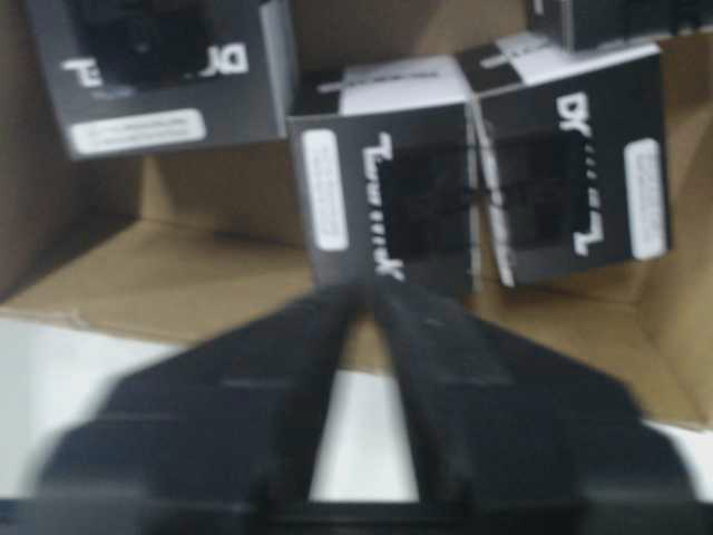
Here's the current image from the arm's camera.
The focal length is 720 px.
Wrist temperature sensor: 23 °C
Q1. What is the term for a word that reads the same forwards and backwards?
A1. Such a word is called a palindrome.

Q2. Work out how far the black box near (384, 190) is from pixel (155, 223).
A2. 10.1 centimeters.

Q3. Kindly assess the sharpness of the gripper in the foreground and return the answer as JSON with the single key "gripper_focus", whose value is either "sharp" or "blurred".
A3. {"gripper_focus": "blurred"}

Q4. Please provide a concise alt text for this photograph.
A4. A robot gripper is positioned over an open container holding several small dark packages with white lettering and labels.

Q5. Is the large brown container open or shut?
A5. The large brown container is open, as its contents are visible.

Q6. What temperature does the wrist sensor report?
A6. It reports 23 °C.

